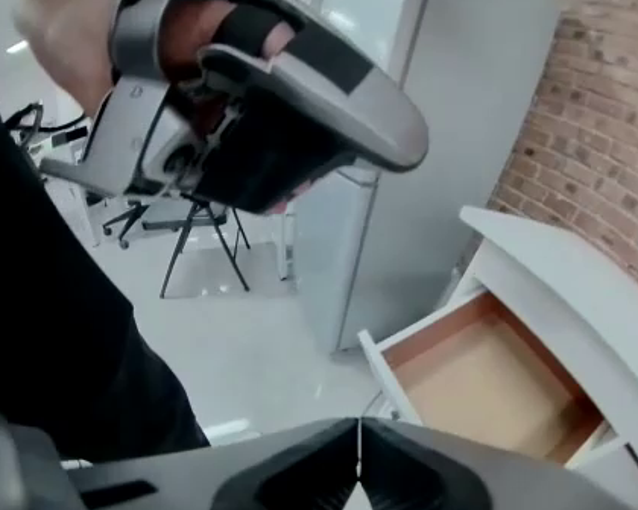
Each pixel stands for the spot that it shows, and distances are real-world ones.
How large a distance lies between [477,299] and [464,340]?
0.084 metres

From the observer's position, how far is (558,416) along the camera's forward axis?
0.187m

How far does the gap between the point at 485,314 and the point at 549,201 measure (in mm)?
532

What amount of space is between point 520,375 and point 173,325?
125.0 centimetres

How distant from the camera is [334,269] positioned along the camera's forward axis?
68.3 cm

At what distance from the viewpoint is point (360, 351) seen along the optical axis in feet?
2.950

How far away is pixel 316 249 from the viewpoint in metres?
0.820

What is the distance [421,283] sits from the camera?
82.2 cm

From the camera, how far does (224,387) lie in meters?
0.749

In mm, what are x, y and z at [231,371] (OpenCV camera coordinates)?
(-353, 433, 807)

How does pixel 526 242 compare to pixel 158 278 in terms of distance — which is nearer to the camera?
pixel 526 242

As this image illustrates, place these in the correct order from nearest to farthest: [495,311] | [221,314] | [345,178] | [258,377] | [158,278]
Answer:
1. [495,311]
2. [345,178]
3. [258,377]
4. [221,314]
5. [158,278]

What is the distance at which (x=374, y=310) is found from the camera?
808mm

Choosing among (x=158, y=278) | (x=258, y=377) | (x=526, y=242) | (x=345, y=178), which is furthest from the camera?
(x=158, y=278)

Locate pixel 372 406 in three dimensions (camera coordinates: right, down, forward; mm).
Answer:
(183, 546, 698)

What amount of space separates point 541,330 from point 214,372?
0.985 meters

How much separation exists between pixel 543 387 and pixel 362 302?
575mm

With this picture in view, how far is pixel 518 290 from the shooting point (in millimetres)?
227

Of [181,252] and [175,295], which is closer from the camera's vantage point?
[175,295]

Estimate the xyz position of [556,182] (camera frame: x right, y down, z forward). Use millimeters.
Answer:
(718, -271, 491)

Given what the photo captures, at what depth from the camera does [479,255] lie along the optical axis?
28.9 centimetres

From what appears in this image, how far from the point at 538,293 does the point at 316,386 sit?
77.7cm

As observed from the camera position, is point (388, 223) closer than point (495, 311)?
No
